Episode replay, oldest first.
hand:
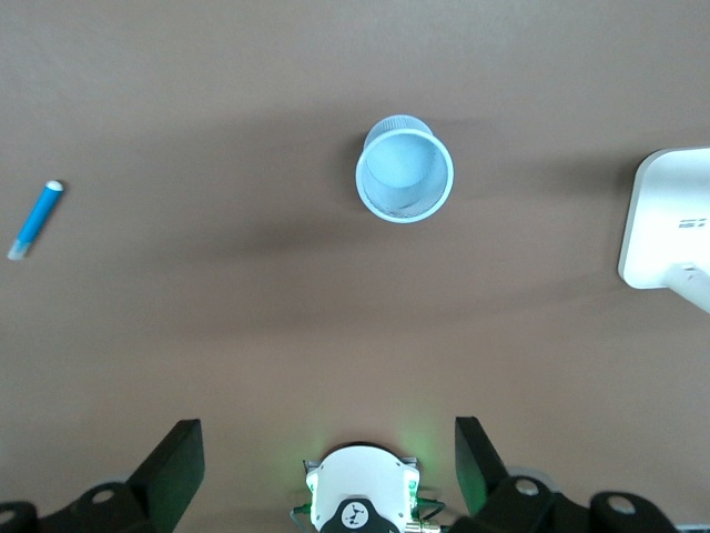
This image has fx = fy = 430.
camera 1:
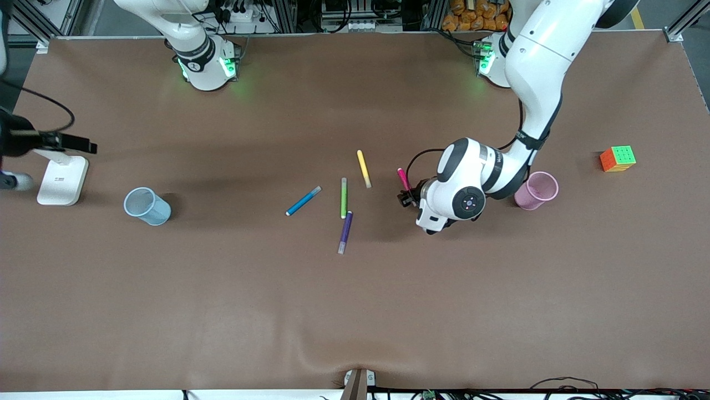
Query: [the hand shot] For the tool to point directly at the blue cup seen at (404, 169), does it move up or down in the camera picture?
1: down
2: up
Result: 2
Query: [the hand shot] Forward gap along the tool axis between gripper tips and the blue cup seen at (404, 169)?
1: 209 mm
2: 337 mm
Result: 2
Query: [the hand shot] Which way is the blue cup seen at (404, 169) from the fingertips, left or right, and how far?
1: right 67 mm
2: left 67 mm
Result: 1
